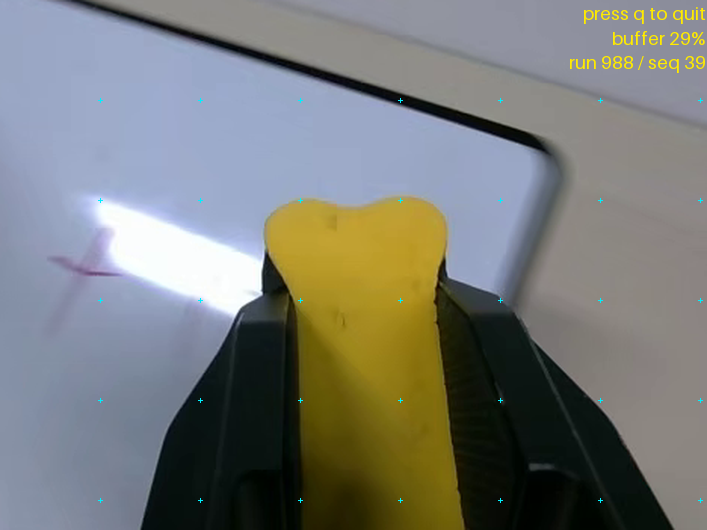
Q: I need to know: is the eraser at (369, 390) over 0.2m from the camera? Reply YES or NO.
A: NO
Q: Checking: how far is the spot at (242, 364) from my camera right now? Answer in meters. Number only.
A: 0.072
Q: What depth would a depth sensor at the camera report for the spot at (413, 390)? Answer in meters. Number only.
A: 0.092
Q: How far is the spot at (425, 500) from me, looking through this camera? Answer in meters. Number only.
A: 0.086
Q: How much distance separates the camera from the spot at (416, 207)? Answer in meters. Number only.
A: 0.111
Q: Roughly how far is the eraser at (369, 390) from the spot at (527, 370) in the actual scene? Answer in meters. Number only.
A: 0.027
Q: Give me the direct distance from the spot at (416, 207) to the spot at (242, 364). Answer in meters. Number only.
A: 0.051
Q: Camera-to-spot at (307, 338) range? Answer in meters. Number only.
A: 0.094
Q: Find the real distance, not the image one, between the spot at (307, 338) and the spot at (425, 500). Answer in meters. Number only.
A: 0.029
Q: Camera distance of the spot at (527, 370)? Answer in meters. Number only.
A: 0.072
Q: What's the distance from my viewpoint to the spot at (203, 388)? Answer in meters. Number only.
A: 0.070
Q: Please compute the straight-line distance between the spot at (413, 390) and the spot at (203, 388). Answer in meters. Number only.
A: 0.035
